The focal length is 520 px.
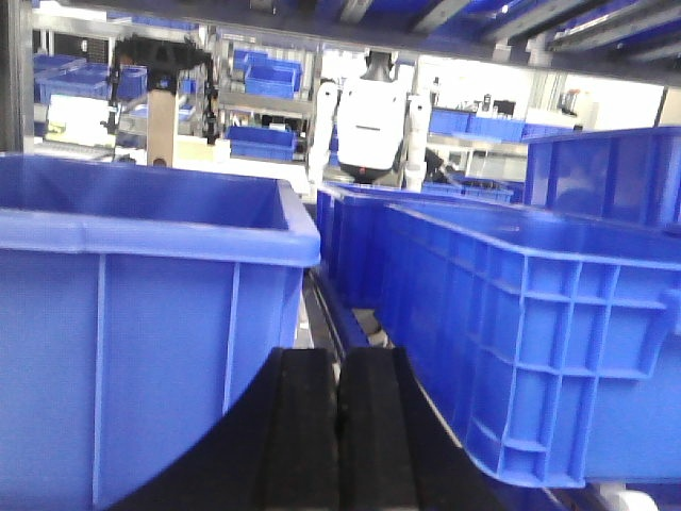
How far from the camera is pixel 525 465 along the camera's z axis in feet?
1.195

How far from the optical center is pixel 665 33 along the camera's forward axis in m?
0.939

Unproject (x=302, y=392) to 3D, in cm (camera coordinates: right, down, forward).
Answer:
(-0.5, 2.9, 9.5)

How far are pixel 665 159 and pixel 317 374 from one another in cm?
82.3

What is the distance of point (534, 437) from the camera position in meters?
0.364

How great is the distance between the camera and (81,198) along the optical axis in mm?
687

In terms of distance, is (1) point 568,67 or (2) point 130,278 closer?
(2) point 130,278

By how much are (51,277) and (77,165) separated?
0.458m

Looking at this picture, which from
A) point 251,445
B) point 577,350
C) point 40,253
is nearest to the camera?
point 251,445

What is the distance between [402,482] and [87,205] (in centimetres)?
69.4

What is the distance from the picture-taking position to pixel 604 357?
36.0 centimetres

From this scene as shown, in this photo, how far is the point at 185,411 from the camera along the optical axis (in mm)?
306

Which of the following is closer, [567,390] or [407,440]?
[407,440]

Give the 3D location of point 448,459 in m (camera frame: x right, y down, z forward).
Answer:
(0.018, 0.034, 0.078)

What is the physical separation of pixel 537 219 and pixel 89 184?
26.34 inches

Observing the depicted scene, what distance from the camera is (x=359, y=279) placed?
755 millimetres

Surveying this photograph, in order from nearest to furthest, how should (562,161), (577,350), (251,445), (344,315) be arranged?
(251,445) → (577,350) → (344,315) → (562,161)

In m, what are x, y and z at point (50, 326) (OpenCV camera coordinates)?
(-0.148, 0.050, 0.283)

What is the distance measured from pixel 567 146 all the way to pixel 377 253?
1.488 ft

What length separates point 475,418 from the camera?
0.398m

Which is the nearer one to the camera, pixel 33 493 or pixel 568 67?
pixel 33 493

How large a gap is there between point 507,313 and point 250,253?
0.188 meters

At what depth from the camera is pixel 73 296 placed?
0.280m
